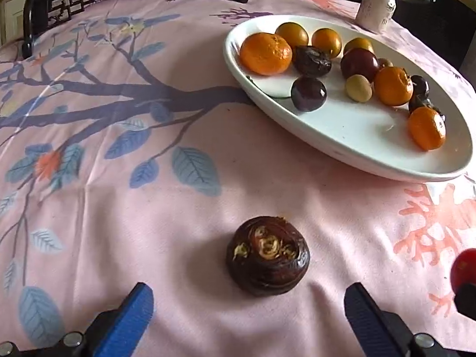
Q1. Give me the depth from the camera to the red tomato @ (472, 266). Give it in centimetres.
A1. That's 10.4 cm.

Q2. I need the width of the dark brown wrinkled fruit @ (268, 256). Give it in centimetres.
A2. Around 3.8 cm across.

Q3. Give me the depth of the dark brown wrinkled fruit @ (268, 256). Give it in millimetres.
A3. Around 121 mm.

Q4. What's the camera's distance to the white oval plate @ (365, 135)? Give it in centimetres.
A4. The white oval plate @ (365, 135) sits about 19.6 cm away.

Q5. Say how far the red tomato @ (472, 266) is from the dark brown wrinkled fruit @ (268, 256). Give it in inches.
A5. My estimate is 4.4 in.

